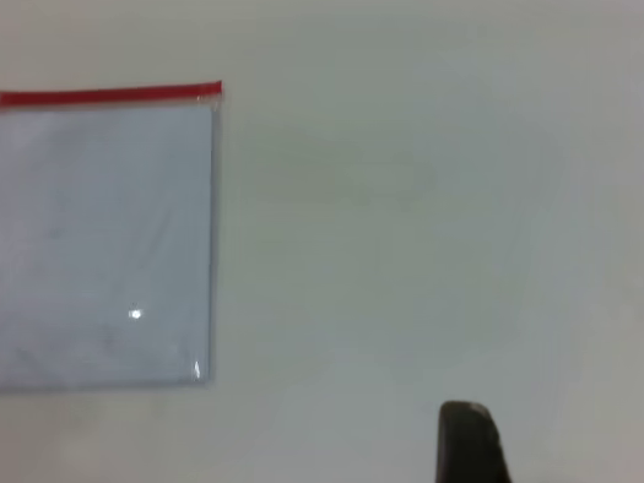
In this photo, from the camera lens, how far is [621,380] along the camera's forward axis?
0.50m

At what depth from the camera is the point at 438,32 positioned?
603mm

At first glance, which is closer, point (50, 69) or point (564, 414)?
point (564, 414)

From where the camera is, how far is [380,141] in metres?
0.57

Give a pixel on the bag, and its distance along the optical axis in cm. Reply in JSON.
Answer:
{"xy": [79, 244], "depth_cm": 56.5}

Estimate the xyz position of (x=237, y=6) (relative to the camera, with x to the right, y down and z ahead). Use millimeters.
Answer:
(-70, -195, 625)

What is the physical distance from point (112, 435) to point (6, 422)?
7.6 cm

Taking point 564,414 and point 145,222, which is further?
point 145,222

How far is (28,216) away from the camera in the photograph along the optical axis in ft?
1.89

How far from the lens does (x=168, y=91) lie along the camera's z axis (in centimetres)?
60.3

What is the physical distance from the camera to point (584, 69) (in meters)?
0.58

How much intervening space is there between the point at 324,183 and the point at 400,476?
0.22m

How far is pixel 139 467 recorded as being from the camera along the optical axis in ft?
1.67

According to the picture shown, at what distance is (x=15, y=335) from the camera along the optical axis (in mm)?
545

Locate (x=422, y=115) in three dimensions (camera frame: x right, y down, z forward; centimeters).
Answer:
(7.8, -9.8, 58.0)

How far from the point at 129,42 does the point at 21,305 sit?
9.07 inches

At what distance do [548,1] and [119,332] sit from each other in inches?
16.63
